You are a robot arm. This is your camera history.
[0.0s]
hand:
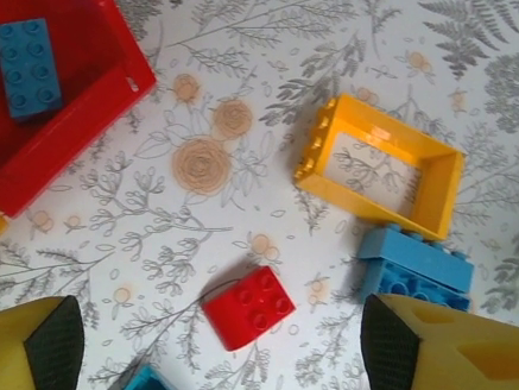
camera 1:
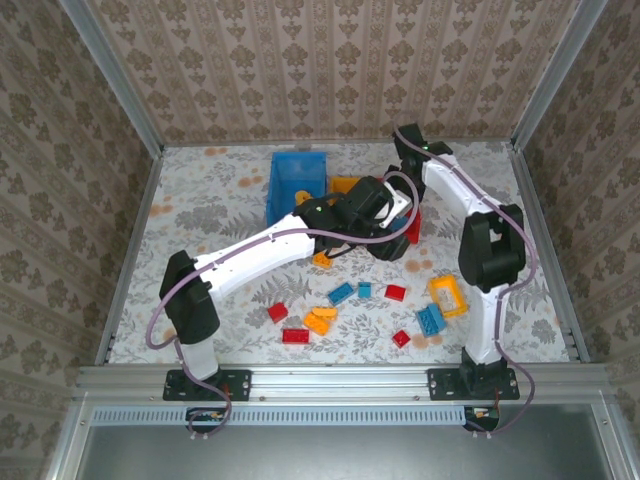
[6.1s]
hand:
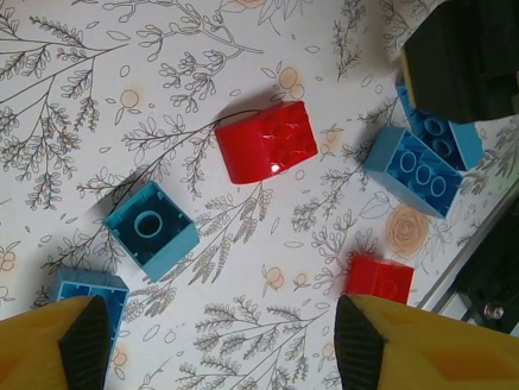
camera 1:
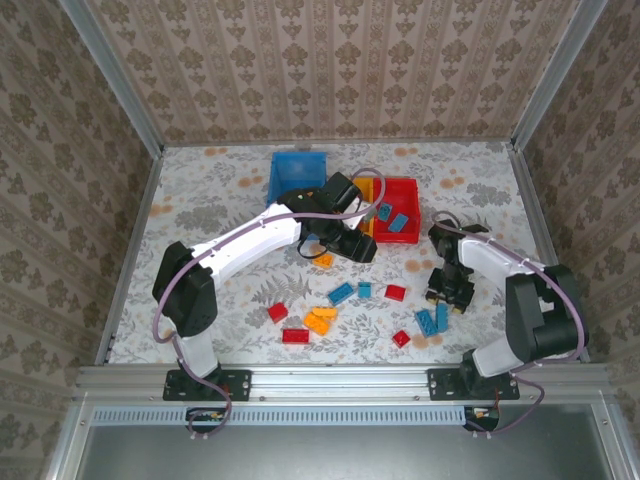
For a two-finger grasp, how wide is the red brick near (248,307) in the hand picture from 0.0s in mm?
33 mm
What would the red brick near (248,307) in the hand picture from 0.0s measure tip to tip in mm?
50 mm
